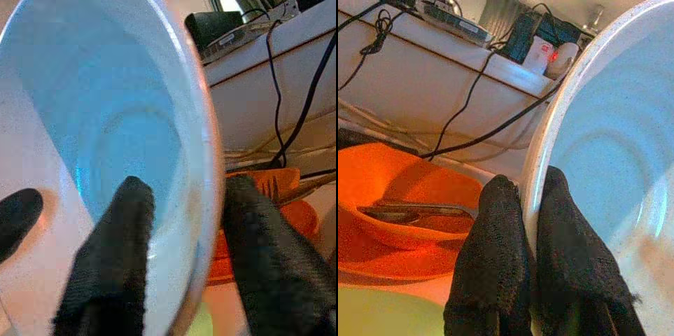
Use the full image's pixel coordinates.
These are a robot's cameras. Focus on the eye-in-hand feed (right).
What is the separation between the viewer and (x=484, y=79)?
0.456m

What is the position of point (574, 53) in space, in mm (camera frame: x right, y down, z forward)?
(115, -194, 480)

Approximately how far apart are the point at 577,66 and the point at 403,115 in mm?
438

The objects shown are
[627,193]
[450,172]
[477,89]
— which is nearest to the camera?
[627,193]

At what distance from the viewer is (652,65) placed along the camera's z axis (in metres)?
0.124

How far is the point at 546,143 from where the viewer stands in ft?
0.230

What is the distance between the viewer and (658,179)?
0.161 m

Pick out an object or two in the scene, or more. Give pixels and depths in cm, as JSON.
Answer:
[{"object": "orange bowl", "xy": [385, 203], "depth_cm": 33.1}]

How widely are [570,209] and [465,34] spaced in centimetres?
39.9

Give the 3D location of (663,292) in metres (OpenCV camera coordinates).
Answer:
(0.085, 0.067, 0.153)

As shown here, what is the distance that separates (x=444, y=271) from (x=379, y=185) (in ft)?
0.458

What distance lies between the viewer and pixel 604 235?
15.4cm

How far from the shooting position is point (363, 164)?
32.8cm

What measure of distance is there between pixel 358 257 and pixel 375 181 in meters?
0.115

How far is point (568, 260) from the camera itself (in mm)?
61

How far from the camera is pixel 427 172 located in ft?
1.258

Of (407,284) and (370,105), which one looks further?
(370,105)

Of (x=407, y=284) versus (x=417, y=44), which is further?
(x=417, y=44)
